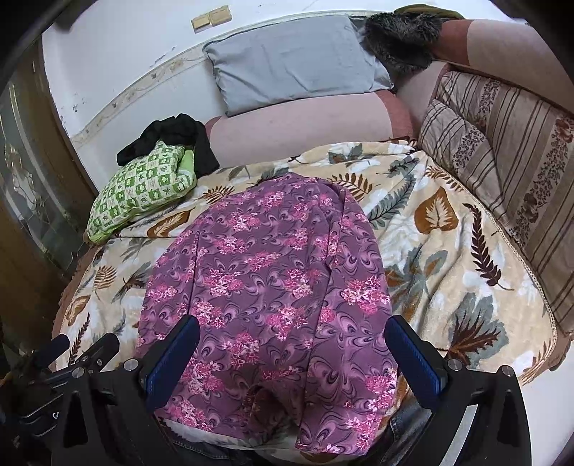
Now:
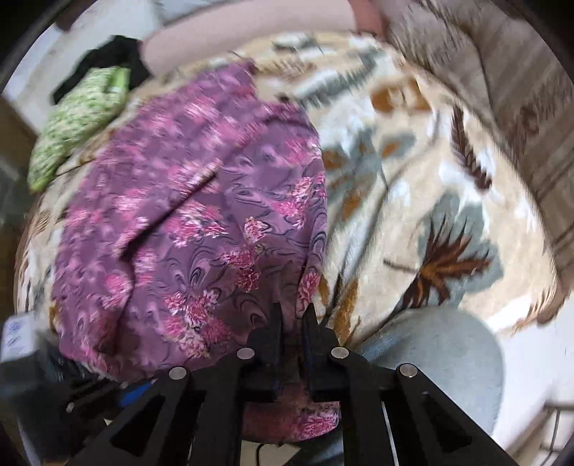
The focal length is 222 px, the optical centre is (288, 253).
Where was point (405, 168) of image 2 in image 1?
[440, 282]
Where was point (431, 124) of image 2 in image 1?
[458, 235]
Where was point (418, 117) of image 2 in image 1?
[449, 231]
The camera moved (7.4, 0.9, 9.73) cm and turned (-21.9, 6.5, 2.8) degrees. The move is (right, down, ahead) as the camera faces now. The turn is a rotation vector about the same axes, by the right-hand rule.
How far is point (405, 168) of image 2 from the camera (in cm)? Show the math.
Same point in image 1: (440, 282)
Lens distortion: too large to triangulate
Depth by eye ≈ 19.0 cm
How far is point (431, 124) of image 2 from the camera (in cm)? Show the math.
Same point in image 1: (458, 235)
Lens distortion: too large to triangulate
Depth by eye ≈ 20.6 cm
